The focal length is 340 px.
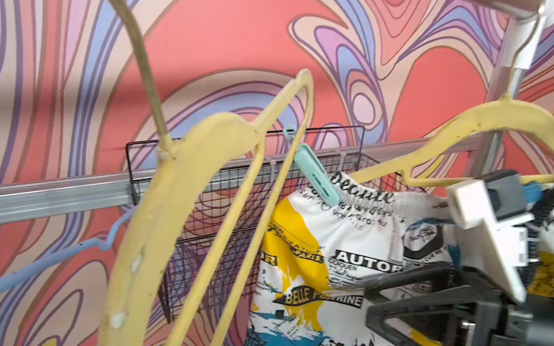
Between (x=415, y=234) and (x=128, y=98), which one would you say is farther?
(x=128, y=98)

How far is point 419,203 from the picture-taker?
0.292 m

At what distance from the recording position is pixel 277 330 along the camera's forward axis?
34.8 cm

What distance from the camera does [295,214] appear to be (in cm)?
32.5

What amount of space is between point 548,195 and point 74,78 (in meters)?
0.468

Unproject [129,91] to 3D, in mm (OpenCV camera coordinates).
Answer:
(-174, -88, 434)

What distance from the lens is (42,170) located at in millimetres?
412

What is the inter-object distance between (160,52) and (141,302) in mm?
399

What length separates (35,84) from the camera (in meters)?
0.389

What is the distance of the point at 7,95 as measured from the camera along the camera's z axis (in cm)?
38.0

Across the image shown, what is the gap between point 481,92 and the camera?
755 millimetres

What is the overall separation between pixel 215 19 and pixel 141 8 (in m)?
0.086

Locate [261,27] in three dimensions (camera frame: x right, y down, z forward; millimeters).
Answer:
(-19, -183, 492)

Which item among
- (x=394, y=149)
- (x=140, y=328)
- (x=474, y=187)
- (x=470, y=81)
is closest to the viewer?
(x=140, y=328)

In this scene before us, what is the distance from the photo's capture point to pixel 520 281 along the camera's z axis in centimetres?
22.3

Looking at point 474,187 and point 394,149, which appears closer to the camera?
point 474,187

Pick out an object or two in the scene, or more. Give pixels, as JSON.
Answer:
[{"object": "yellow hanger", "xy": [494, 118]}]

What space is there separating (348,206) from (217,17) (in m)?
0.296
